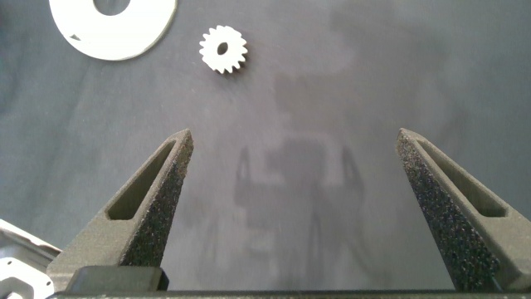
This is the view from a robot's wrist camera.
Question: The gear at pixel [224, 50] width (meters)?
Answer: 0.042 m.

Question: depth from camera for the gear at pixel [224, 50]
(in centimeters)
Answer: 26.9 cm.

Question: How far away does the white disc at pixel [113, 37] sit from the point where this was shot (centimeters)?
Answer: 28.4 cm.

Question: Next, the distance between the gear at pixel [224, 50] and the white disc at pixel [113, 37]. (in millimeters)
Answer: 123 mm.

